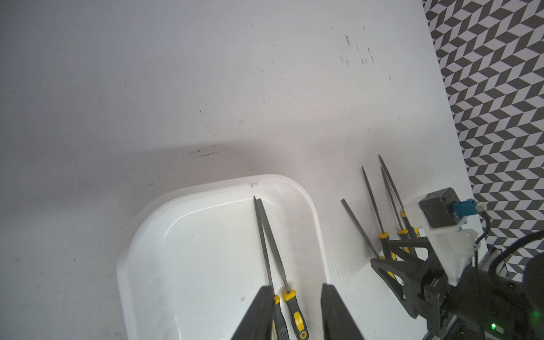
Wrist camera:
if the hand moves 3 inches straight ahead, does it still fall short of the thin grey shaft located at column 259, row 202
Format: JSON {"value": true}
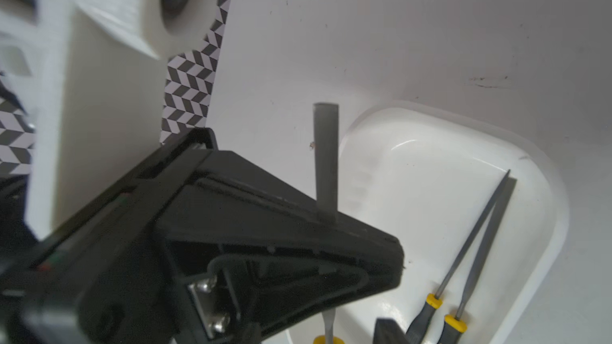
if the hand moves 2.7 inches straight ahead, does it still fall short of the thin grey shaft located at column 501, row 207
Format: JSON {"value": true}
